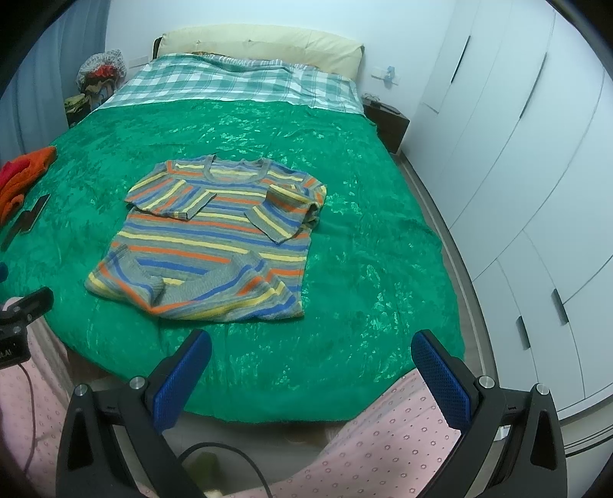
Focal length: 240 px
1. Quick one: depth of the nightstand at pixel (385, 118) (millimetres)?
1472mm.
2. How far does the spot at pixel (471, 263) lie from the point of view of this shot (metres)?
1.078m.
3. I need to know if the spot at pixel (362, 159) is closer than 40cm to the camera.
No.
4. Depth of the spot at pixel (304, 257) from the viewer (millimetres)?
396mm.
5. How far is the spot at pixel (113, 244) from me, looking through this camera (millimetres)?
316mm.
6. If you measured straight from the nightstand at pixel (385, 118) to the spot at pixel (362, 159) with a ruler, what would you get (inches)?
46.3in.
